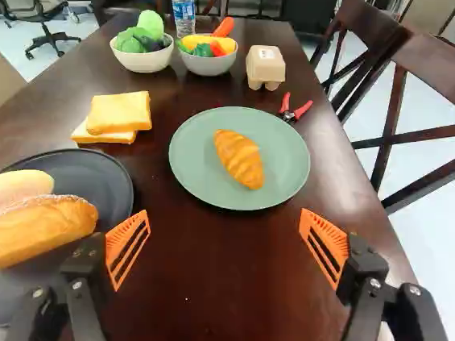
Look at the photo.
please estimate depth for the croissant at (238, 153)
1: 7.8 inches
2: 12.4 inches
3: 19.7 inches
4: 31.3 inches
2: 12.4 inches
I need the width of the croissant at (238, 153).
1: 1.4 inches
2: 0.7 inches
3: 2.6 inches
3: 2.6 inches
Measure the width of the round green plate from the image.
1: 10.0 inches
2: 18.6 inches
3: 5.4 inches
1: 10.0 inches
